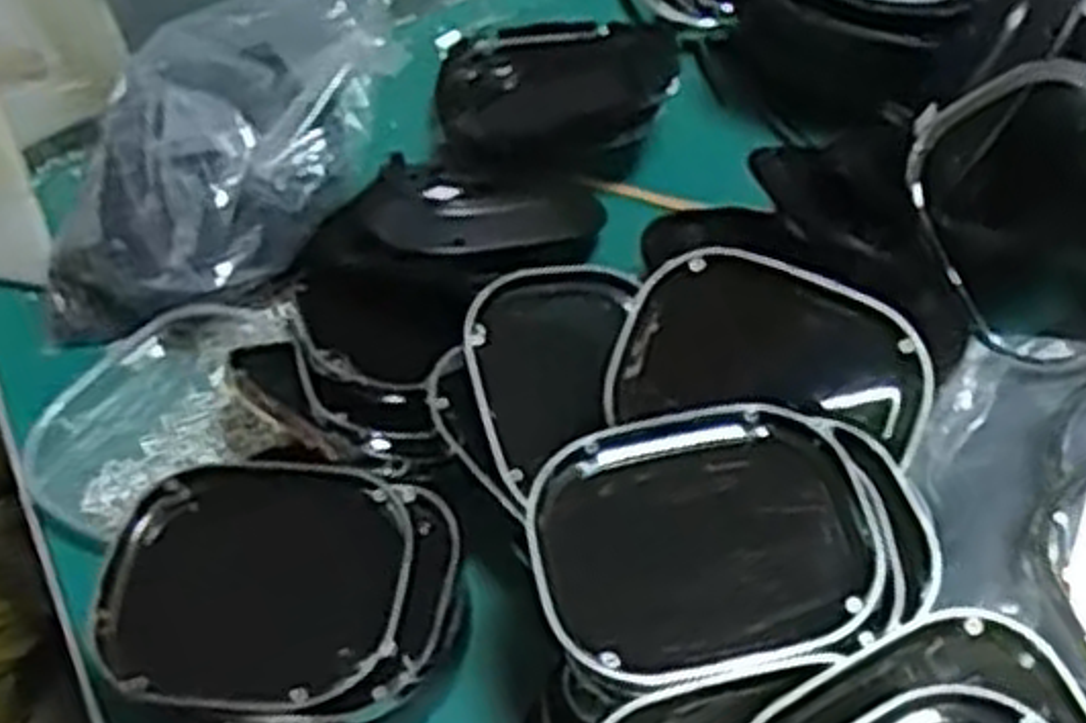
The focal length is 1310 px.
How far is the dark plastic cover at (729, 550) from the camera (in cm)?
55.1
